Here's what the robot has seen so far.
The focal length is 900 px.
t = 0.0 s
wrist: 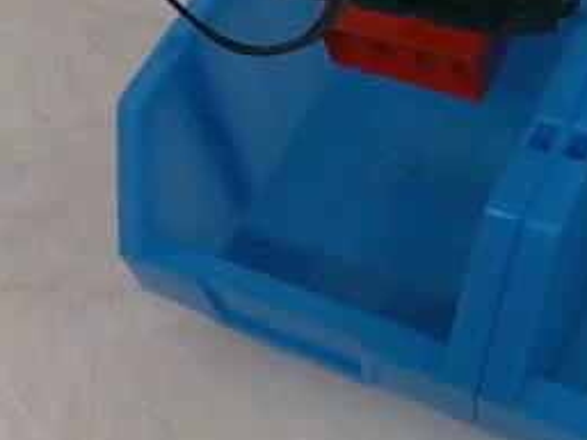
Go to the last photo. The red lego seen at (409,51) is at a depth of 33.9 centimetres.
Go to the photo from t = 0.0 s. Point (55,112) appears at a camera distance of 50.0 centimetres.
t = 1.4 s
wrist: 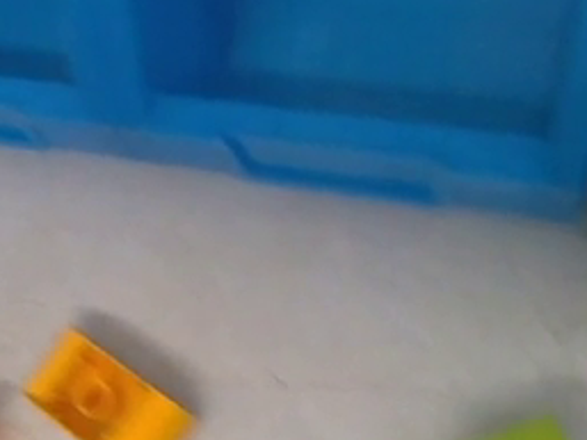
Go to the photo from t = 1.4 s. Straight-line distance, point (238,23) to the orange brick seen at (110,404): 16.7 centimetres.
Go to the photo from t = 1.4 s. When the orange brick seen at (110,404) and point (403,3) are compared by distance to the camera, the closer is the orange brick seen at (110,404).
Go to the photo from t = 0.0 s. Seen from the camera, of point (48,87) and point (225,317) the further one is point (48,87).
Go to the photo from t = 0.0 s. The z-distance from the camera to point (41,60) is 52.6 centimetres.
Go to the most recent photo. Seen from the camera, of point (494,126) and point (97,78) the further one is point (494,126).
